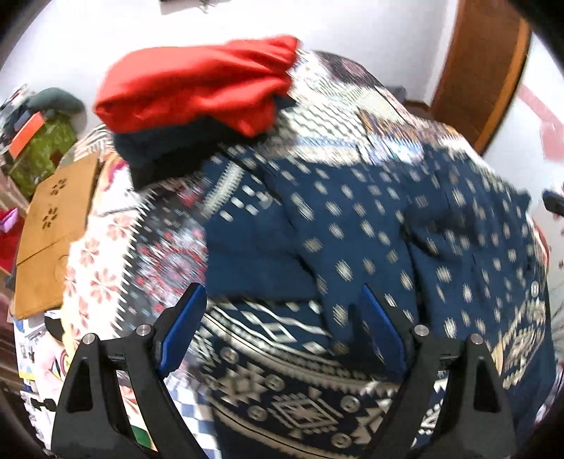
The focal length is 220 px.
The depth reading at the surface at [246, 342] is 16 centimetres.
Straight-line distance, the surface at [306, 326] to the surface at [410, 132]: 50 centimetres.
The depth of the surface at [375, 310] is 9 centimetres.
